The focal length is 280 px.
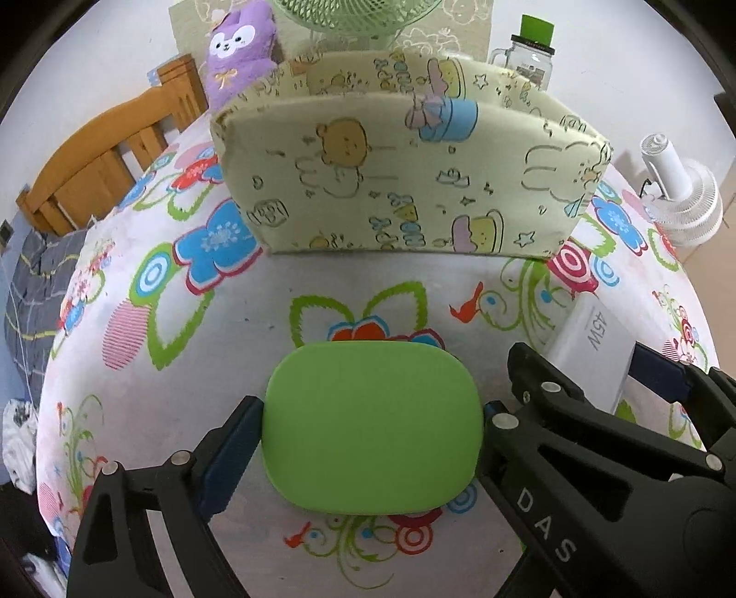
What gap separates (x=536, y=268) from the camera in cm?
16.5

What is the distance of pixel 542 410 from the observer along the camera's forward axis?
0.076 metres

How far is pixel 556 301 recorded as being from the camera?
0.153 metres

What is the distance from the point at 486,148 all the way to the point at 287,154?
8.5 centimetres

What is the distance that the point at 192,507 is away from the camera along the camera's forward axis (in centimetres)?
4.9

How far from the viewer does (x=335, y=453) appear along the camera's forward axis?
0.099 m

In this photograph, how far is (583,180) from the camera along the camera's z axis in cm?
10.1

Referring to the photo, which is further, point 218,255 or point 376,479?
point 218,255

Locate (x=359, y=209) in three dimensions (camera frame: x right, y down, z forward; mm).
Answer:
(-6, -56, 134)

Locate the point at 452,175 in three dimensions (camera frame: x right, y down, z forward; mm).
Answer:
(36, -66, 111)

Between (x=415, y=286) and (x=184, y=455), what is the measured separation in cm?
13.8

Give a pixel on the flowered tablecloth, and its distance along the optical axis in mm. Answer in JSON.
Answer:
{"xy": [137, 323], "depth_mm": 153}

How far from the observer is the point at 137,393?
13.0 centimetres

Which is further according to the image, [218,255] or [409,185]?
[218,255]

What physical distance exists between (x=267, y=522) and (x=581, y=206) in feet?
0.762

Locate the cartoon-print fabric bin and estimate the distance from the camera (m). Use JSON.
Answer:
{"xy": [405, 184], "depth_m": 0.118}

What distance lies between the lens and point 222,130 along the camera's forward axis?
0.085 m

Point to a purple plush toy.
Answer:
[238,50]

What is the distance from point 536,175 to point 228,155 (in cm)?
14.2

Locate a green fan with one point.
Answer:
(358,18)

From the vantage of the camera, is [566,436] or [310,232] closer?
[566,436]
